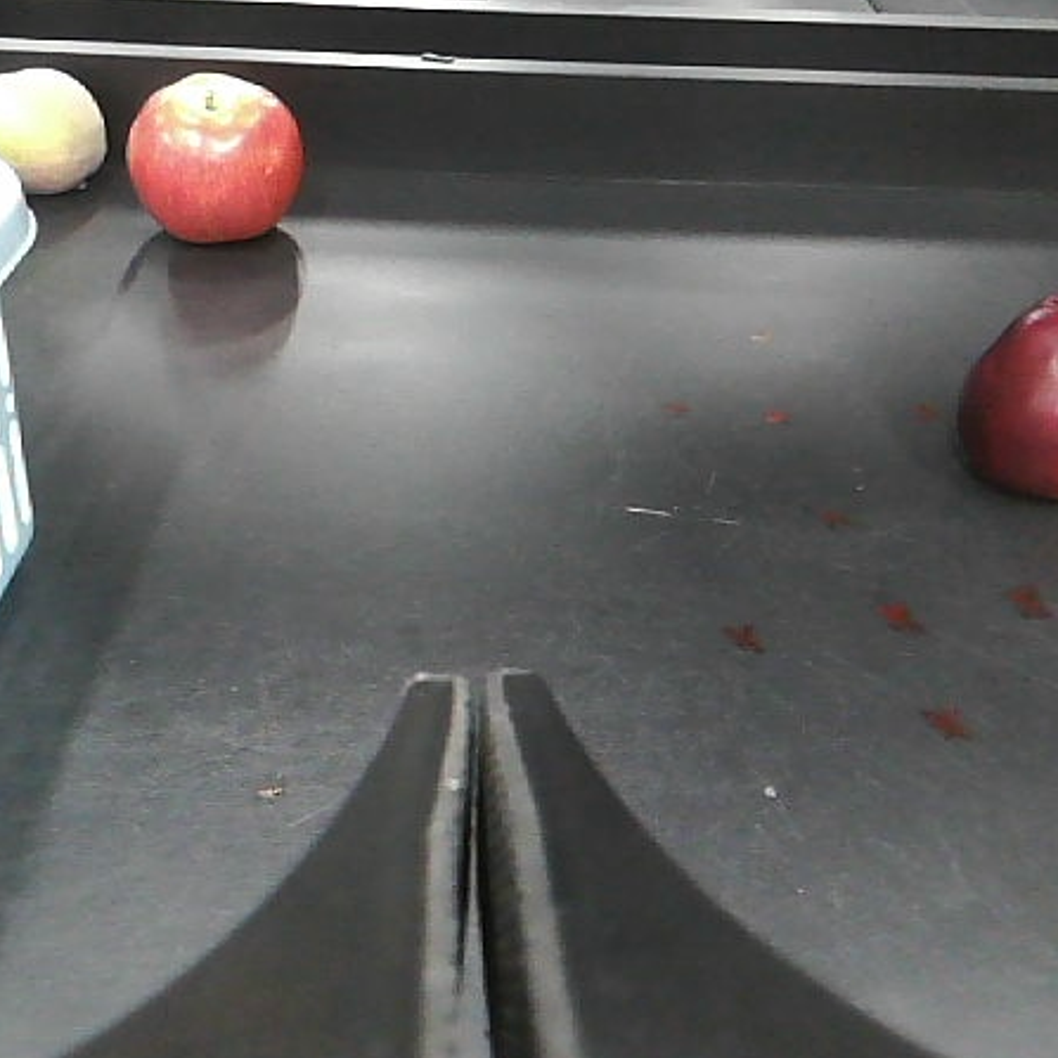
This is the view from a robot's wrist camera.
Does the bright red apple have to shift right or left so it's in the horizontal middle of the photo?
(a) left (b) right
Answer: b
Is the bright red apple wider than 0.2m in width?
(a) Yes (b) No
Answer: b
